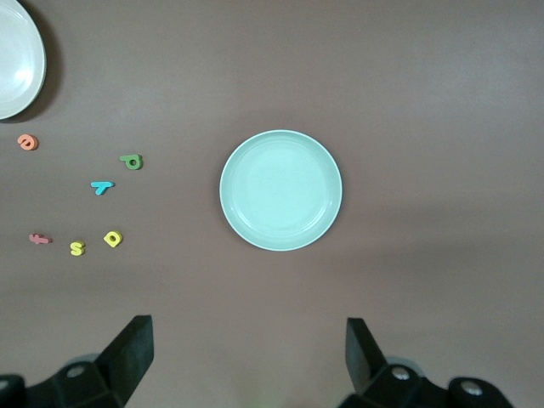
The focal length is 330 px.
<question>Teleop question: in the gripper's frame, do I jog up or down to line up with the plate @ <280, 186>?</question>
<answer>The gripper should go up.</answer>
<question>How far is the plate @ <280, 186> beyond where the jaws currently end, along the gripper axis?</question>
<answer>About 39.6 cm, forward only.</answer>
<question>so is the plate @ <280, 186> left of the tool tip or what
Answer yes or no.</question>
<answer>no</answer>
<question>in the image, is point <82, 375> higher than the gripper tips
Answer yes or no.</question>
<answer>No.</answer>
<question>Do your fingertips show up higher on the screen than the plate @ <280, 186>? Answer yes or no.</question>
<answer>No.</answer>
